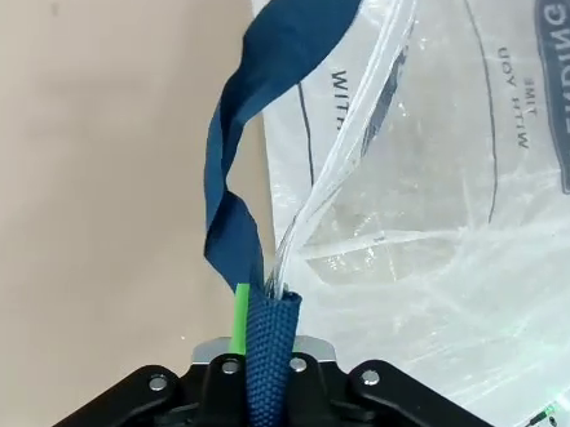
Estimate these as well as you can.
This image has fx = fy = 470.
farther of the spot at pixel [132, 7] and the spot at pixel [91, 378]: the spot at pixel [91, 378]
farther of the spot at pixel [97, 382] and the spot at pixel [3, 125]: the spot at pixel [97, 382]
the spot at pixel [79, 241] camera range: 36 centimeters
measured distance the spot at pixel [3, 125] to the spot at pixel [132, 7]: 14 centimeters
3D distance between the spot at pixel [79, 241] and the spot at pixel [334, 276]: 22 centimeters
depth at the spot at pixel [334, 276]: 39 centimeters
the spot at pixel [163, 54] depth (from camera): 35 centimeters
